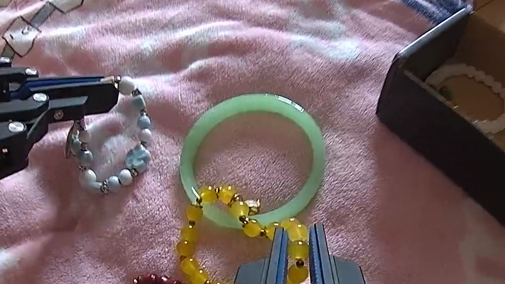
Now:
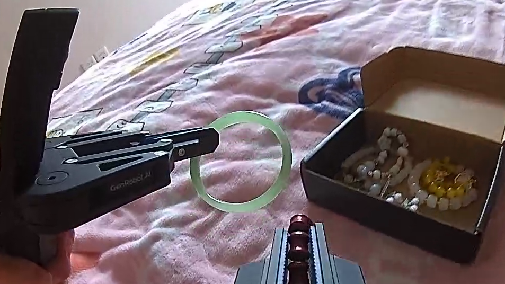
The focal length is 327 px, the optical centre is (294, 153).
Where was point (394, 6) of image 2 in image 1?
out of view
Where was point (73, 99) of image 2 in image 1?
out of view
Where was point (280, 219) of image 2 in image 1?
[325, 144]
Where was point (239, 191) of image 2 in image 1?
[260, 77]
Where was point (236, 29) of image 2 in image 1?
out of view
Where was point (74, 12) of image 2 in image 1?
moved
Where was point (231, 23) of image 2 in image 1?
out of view
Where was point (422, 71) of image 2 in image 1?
out of view
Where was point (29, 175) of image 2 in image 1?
moved
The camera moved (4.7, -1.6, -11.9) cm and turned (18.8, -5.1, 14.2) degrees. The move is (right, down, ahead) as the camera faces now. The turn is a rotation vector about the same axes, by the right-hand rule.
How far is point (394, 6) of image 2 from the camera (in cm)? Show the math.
Same point in image 1: out of view, so can't triangulate
Estimated depth ≈ 57.1 cm
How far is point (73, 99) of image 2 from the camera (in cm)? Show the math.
Same point in image 1: out of view, so can't triangulate
Estimated depth ≈ 63.7 cm
